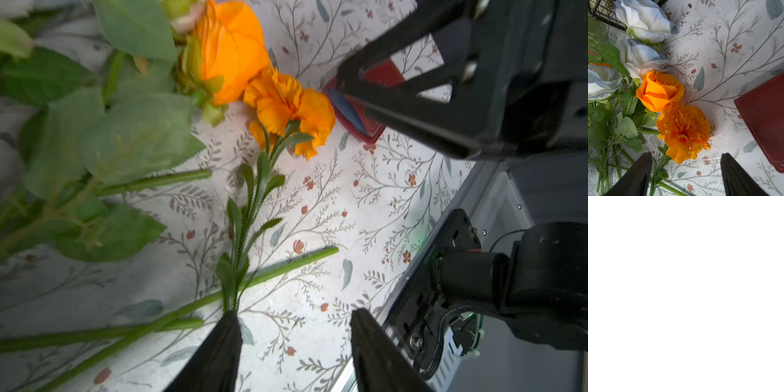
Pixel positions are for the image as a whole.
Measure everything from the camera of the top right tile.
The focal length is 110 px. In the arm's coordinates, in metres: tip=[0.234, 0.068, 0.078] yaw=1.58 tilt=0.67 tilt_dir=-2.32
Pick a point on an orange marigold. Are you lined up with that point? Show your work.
Orange marigold: at (684, 131)
Where the gripper would land if it went straight down: (703, 143)
Error right in the image ≈ -0.021 m
Error up in the image ≈ 0.011 m
Image right, in the arm's axes = (cos(yaw), sin(yaw)) = (cos(1.58), sin(1.58)) = (-0.009, 1.000)
Image up, in the arm's axes = (-sin(yaw), cos(yaw)) = (-1.000, -0.009)
Move = error right · image right + error up · image up = -0.021 · (-0.009, 1.000) + 0.011 · (-1.000, -0.009) = (-0.011, -0.021) m
Target = tip + move = (0.234, 0.068) + (-0.011, -0.021) = (0.223, 0.047) m
Distance to move = √((-0.011)² + (-0.021)²) = 0.024 m
Lined up (within 0.02 m)? 0.024 ≥ 0.02, so no
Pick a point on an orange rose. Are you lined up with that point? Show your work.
Orange rose: at (660, 89)
Where the gripper would land if it went straight down: (703, 143)
Error right in the image ≈ -0.053 m
Error up in the image ≈ 0.056 m
Image right, in the arm's axes = (cos(yaw), sin(yaw)) = (cos(1.58), sin(1.58)) = (-0.009, 1.000)
Image up, in the arm's axes = (-sin(yaw), cos(yaw)) = (-1.000, -0.009)
Move = error right · image right + error up · image up = -0.053 · (-0.009, 1.000) + 0.056 · (-1.000, -0.009) = (-0.056, -0.054) m
Target = tip + move = (0.234, 0.068) + (-0.056, -0.054) = (0.178, 0.014) m
Distance to move = √((-0.056)² + (-0.054)²) = 0.078 m
Lined up (within 0.02 m)? 0.078 ≥ 0.02, so no
